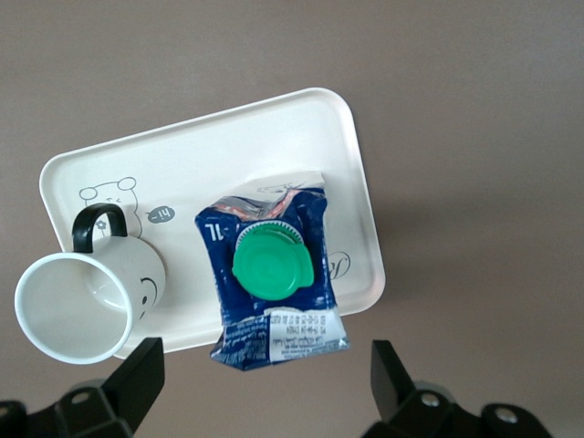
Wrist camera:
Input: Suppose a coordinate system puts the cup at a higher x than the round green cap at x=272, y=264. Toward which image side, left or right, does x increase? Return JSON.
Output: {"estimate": "left"}
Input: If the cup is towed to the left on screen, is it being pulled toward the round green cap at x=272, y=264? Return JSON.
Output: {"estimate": "no"}
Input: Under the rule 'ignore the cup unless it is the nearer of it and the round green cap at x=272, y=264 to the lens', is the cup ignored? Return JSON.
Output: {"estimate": "yes"}
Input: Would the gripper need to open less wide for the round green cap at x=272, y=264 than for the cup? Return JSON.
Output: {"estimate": "yes"}
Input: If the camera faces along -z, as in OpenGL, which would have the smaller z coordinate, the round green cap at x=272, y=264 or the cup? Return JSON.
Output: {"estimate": "the cup"}
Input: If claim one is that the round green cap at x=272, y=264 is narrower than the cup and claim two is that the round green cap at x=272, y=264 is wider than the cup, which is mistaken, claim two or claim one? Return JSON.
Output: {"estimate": "claim two"}
